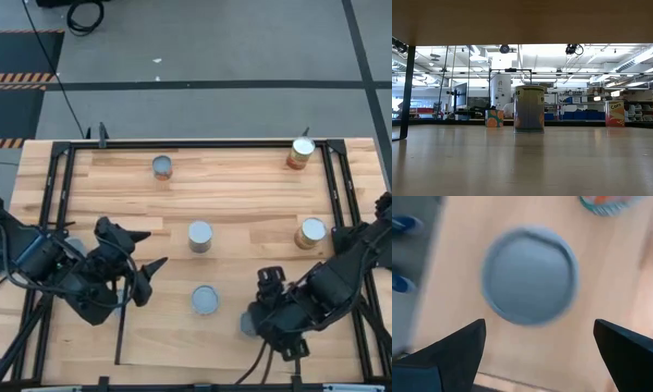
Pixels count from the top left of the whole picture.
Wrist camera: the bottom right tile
Tell me the distance from the viewpoint to the spot at (396, 254). Report lengths in centimetres. Reply in plain English.
Measured from the camera, the spot at (396, 254) is 111 cm away.
Tell me the distance from the viewpoint to the spot at (636, 254). Report lengths in centimetres. Reply in plain English.
Measured from the camera, the spot at (636, 254) is 31 cm away.
Tell me the distance from the viewpoint to the spot at (610, 354). Report lengths in centimetres. Reply in plain English.
Measured from the camera, the spot at (610, 354) is 9 cm away.
Tell me the distance from the viewpoint to the spot at (472, 306). Report lengths in centimetres. Reply in plain English.
Measured from the camera, the spot at (472, 306) is 32 cm away.
